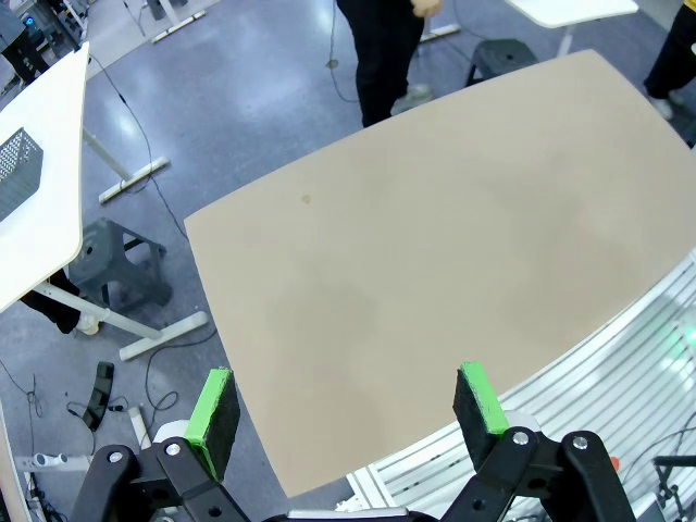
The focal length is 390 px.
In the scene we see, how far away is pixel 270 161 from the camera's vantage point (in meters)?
1.965

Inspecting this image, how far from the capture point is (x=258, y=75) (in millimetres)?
2245

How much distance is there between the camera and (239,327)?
0.704 meters

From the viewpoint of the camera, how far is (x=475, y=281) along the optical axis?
0.676 m

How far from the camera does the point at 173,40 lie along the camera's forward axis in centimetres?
261.9

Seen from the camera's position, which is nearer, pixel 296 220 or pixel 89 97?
pixel 296 220

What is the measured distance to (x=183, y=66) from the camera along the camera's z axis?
2434 mm

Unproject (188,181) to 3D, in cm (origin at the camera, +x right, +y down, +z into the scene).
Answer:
(-86.3, -47.7, 200.7)

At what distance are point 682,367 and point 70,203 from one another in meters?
1.634

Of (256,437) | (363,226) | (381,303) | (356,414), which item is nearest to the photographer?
(356,414)

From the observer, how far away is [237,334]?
0.700 m

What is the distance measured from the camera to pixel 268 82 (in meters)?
2.202

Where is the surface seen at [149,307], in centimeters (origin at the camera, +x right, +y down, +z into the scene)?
(-96.7, 19.0, 176.9)

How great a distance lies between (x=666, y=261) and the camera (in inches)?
24.62

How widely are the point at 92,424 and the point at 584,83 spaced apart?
2.377m

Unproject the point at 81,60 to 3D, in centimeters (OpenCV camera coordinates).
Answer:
(-112.9, -88.5, 123.6)

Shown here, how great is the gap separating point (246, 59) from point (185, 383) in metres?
2.045

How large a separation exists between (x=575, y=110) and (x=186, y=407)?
179.6 cm

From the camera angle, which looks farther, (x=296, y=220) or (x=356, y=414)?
(x=296, y=220)

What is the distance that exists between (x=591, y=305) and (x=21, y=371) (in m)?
2.727

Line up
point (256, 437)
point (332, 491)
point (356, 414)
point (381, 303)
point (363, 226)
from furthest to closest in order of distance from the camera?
point (256, 437) → point (332, 491) → point (363, 226) → point (381, 303) → point (356, 414)

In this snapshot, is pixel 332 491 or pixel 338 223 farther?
pixel 332 491

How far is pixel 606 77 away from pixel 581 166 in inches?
14.58
